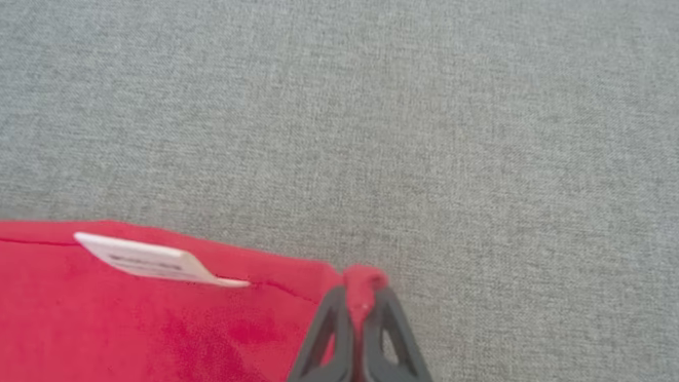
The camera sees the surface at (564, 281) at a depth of 15.5 centimeters.
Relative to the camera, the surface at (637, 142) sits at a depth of 18.5 centimeters.
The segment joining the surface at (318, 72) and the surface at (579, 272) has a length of 11.5 centimeters.
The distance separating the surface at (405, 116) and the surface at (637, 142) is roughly 8.8 centimeters.
